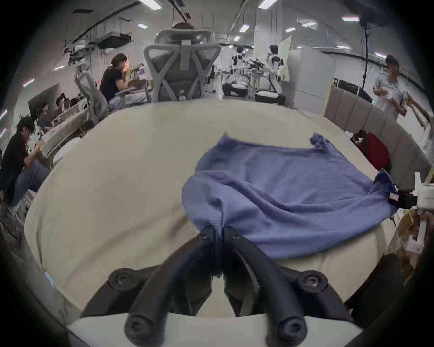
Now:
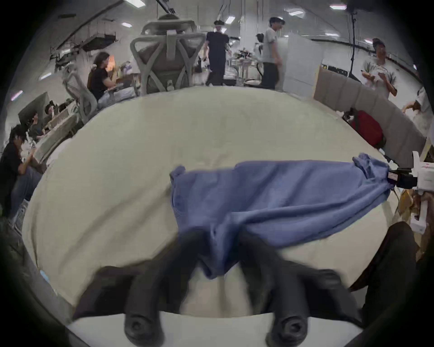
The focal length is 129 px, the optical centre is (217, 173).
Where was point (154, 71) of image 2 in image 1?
[167, 79]
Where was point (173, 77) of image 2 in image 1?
[186, 86]
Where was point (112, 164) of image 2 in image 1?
[122, 182]
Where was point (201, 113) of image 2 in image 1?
[212, 133]
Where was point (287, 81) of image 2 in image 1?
[298, 95]
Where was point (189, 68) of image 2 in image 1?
[202, 79]
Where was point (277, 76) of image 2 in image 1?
[288, 89]
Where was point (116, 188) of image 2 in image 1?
[127, 210]
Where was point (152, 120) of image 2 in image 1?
[163, 135]
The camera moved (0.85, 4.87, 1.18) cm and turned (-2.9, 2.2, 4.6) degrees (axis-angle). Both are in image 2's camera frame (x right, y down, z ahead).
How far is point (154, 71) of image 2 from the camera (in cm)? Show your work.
In image 1: (167, 79)
Lens distortion: too large to triangulate
Depth by eye: about 66.6 cm
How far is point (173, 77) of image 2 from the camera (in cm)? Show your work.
In image 1: (186, 86)
Lens distortion: too large to triangulate
Depth by eye: about 76.4 cm
